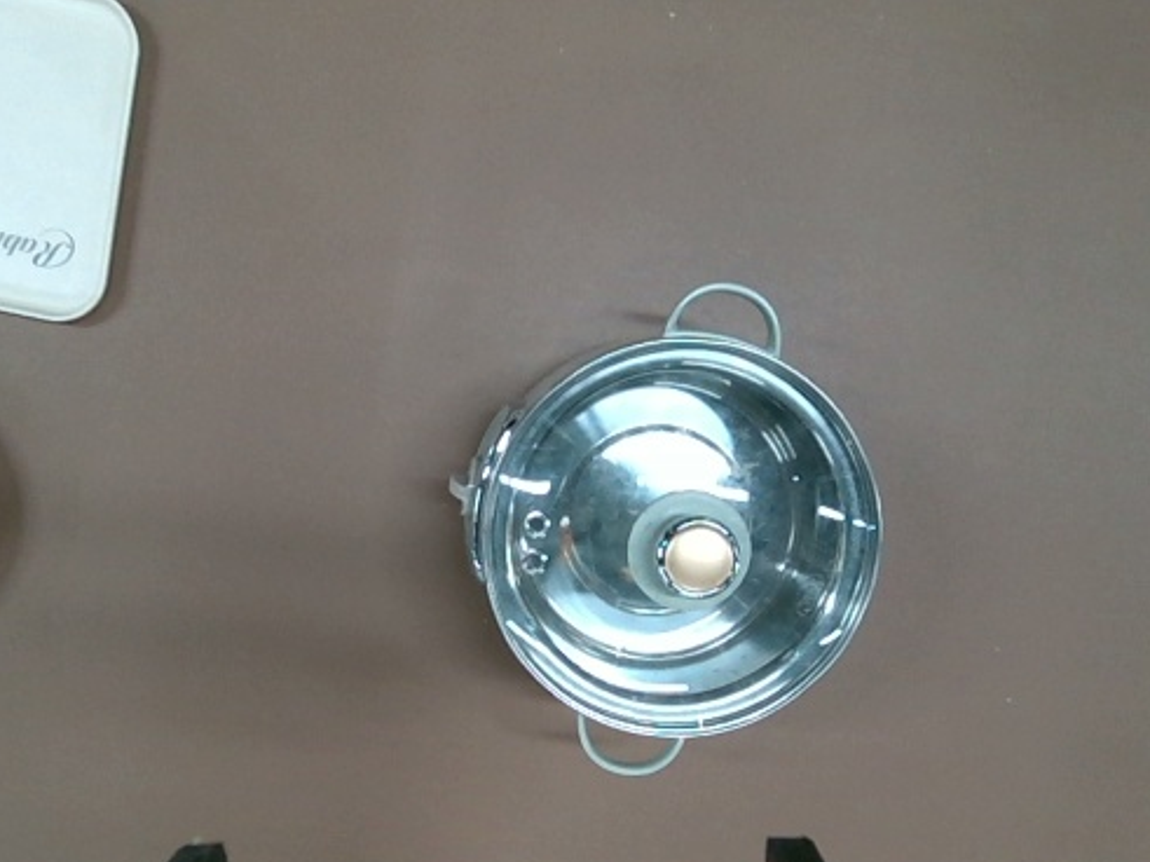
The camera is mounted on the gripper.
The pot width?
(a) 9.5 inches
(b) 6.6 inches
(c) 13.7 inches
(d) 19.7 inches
a

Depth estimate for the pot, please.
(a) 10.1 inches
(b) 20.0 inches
b

